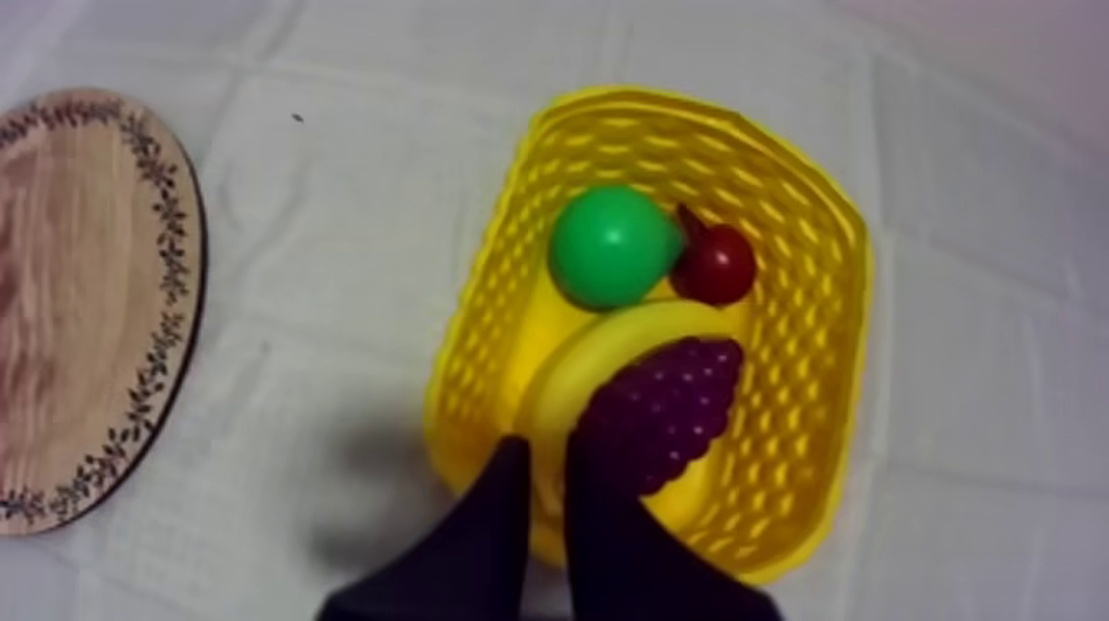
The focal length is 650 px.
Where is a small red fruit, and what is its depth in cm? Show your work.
Location: (713, 268)
Opposite edges: (710, 302), (719, 225)
Size in the image = √((719 - 710)² + (302 - 225)²) = 78 px
True size ≈ 4.3 cm
Distance from the camera = focal length × true size / size in the image = 650 × 4.3 / 78 = 35.8 cm
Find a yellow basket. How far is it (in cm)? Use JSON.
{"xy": [652, 141], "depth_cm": 32.4}
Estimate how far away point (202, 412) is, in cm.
30.7
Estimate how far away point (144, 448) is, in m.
0.292
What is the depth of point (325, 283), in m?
0.341
